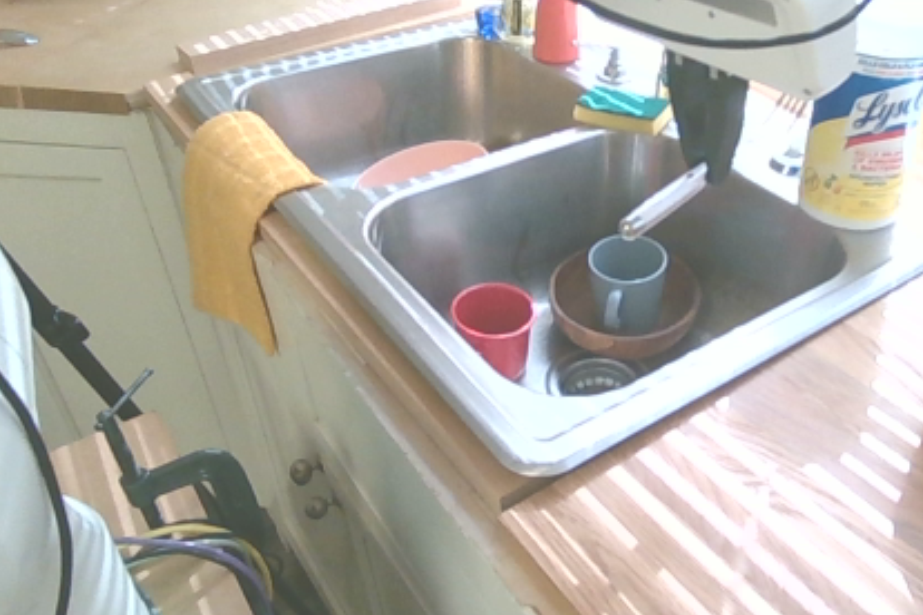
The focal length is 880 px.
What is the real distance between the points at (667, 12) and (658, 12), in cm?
0.8
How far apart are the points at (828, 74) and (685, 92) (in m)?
0.123
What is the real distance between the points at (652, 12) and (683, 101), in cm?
6.4
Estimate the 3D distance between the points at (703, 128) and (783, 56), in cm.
11.2
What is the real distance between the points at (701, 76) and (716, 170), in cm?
6.6
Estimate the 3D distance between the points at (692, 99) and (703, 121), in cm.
1.9
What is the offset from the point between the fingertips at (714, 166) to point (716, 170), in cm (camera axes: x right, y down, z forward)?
-0.1, 0.5, -1.6
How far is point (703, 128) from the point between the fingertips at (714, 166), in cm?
3.3
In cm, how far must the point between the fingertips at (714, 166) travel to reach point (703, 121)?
3.8
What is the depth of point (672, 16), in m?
0.538
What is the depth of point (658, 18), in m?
0.549
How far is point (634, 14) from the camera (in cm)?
56.5
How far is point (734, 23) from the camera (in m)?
0.500
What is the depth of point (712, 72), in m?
0.547
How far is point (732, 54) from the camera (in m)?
0.515
